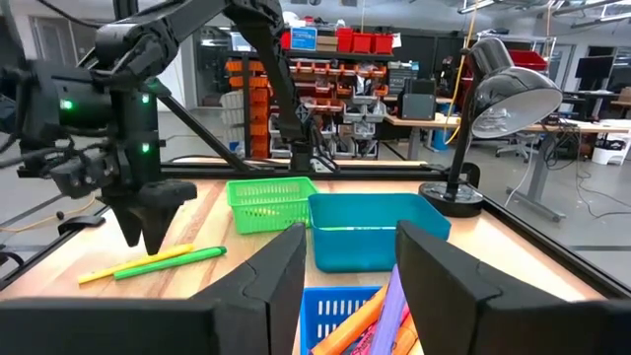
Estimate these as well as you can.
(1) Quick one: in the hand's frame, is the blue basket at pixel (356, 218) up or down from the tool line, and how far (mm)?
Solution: 186mm down.
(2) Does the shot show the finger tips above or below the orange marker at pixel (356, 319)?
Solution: Above.
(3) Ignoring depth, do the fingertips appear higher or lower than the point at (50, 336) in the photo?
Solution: Higher.
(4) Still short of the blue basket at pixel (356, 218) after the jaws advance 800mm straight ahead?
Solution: Nope.
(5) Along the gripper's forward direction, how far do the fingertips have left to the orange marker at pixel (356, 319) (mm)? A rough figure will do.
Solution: Roughly 117mm.
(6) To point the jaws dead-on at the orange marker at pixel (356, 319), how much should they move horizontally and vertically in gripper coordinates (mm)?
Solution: 23mm right and 152mm down.
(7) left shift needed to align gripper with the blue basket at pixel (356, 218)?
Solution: Nope.
